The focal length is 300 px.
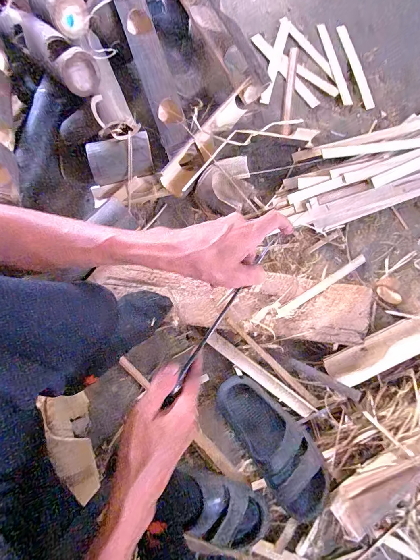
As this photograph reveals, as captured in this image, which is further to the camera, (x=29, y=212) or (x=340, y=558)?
(x=340, y=558)

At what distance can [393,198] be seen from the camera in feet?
2.140

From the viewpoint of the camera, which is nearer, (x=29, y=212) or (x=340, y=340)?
(x=29, y=212)

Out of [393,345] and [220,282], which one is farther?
[393,345]

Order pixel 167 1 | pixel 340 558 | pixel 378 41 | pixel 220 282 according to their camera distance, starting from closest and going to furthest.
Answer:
pixel 220 282
pixel 340 558
pixel 167 1
pixel 378 41

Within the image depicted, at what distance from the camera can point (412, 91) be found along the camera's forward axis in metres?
0.714

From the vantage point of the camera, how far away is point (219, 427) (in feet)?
1.912

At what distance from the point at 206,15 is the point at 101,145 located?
39.7 centimetres

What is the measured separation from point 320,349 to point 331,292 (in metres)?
0.113

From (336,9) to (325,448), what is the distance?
3.378 ft

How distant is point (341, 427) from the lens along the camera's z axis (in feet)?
1.813

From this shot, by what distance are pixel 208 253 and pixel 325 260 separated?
1.370 ft

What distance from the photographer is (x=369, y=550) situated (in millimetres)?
528

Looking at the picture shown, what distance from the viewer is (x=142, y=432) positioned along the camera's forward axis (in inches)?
11.55

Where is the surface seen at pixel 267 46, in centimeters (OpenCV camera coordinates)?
(13.9, -56.5, 73.2)

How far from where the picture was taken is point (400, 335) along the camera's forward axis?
1.943 ft

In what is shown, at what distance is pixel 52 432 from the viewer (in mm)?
457

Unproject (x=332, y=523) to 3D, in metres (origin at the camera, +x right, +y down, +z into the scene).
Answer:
(0.213, 0.423, 0.526)

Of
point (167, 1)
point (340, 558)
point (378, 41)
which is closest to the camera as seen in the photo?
point (340, 558)

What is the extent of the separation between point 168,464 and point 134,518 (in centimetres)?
4.9

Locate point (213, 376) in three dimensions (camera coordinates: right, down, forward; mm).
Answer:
(6, 192, 602)

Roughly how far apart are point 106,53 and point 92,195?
31.8 centimetres

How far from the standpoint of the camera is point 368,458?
0.526 m
